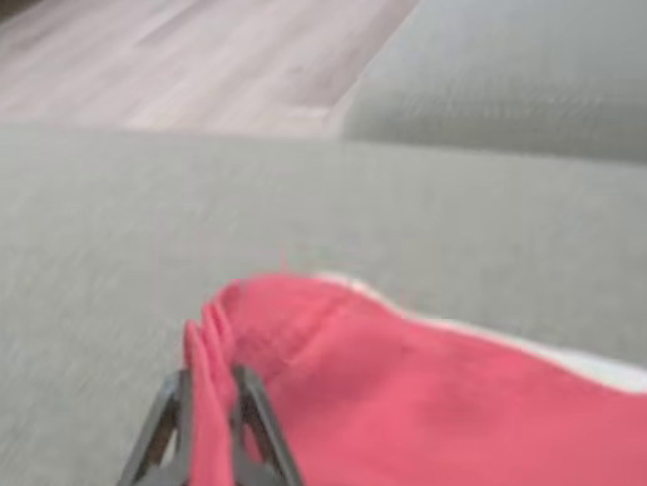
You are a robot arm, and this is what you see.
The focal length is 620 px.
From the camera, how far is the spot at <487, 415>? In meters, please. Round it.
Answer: Around 0.16 m.
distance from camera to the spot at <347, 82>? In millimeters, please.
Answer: The depth is 1373 mm.
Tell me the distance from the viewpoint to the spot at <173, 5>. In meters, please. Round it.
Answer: Somewhere near 2.01 m.
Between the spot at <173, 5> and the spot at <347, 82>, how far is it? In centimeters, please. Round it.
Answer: About 92 cm apart.
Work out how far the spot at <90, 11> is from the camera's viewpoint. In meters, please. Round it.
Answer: The depth is 2.14 m.
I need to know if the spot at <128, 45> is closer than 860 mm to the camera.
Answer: no
